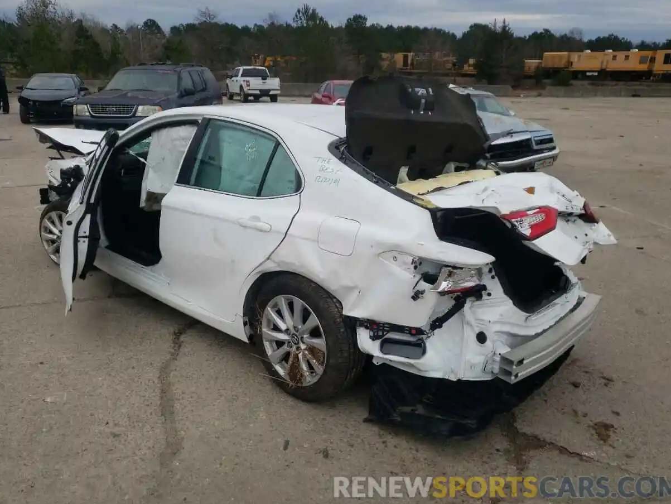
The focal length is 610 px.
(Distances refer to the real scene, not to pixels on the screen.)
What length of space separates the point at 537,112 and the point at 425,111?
2508cm

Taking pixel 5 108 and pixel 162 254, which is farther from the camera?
pixel 5 108

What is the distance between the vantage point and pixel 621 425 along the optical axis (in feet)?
11.5

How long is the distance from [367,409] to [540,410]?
1042 millimetres

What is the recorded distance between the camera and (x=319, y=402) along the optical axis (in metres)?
3.64

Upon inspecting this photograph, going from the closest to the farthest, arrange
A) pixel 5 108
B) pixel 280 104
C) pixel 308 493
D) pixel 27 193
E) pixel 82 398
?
1. pixel 308 493
2. pixel 82 398
3. pixel 280 104
4. pixel 27 193
5. pixel 5 108

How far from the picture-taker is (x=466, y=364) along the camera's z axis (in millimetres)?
3025

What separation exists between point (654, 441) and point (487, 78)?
46868 mm

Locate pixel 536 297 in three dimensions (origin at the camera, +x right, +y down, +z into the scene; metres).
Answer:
(1.16, 0.26, 3.51)

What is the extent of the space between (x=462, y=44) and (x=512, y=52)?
7993 mm

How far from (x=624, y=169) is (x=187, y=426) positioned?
437 inches

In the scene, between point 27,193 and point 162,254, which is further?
point 27,193

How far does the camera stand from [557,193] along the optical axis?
3640mm

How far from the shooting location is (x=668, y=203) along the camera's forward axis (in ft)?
29.4

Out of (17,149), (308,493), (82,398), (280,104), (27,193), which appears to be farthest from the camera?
(17,149)

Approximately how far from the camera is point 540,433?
11.3ft

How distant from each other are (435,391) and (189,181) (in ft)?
7.00

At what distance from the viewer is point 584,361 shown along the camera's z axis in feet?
13.9

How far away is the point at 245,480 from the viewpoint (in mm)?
3033

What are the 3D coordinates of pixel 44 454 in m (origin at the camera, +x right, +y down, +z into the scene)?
(-1.51, 1.05, 3.19)

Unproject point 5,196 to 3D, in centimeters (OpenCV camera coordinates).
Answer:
(-475, -80, 884)

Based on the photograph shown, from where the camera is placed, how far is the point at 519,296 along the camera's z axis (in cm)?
342
